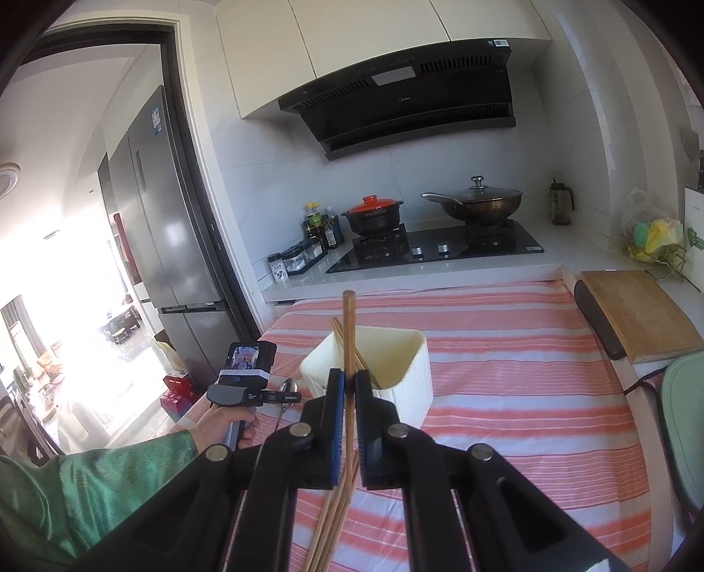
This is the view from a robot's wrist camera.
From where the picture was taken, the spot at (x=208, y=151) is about 76.1 centimeters away.
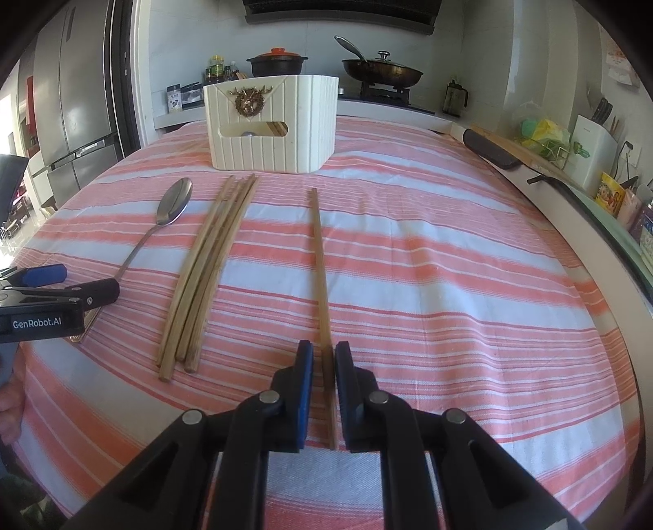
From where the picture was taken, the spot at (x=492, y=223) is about 23.8 centimeters away.
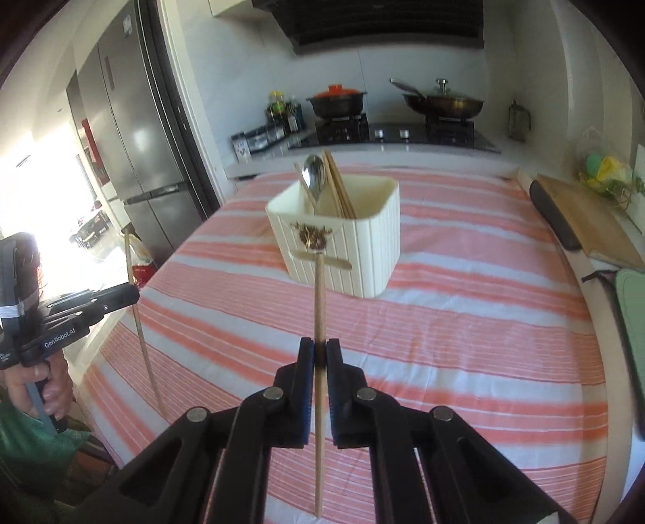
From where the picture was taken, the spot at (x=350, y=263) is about 30.0 centimeters away.
